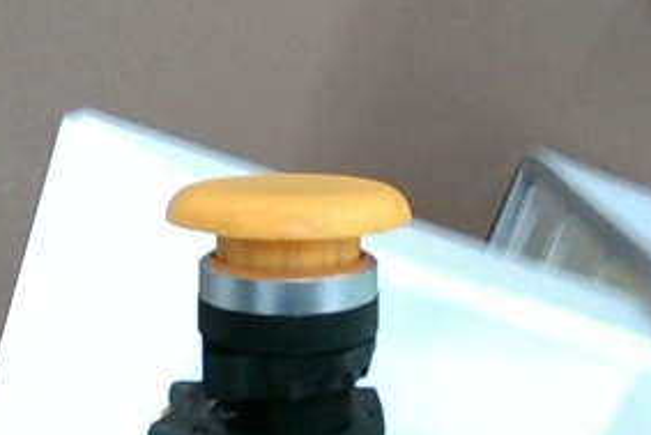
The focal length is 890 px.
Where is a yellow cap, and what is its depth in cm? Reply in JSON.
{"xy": [281, 226], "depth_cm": 13.7}
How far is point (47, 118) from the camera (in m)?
0.503
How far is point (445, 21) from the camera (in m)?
0.489
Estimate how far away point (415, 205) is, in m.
0.513
